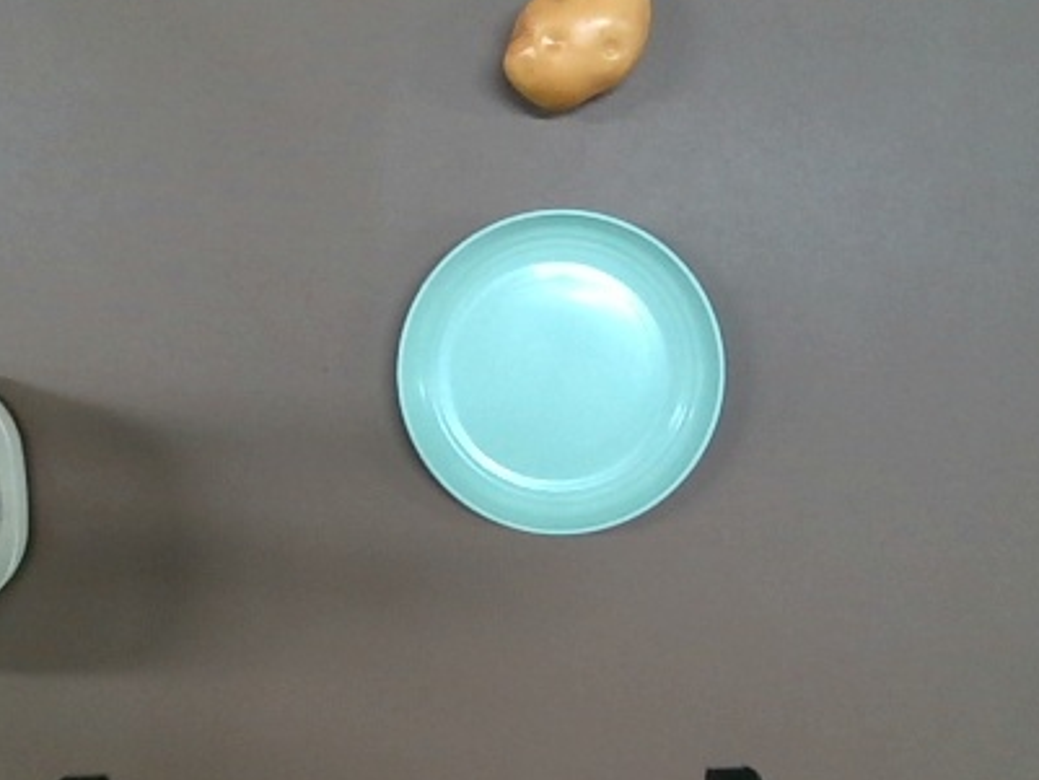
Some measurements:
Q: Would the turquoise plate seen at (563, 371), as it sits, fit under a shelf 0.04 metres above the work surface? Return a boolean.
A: true
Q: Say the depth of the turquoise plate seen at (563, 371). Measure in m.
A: 0.623 metres
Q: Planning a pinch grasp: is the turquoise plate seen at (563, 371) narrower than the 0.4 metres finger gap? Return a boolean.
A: true
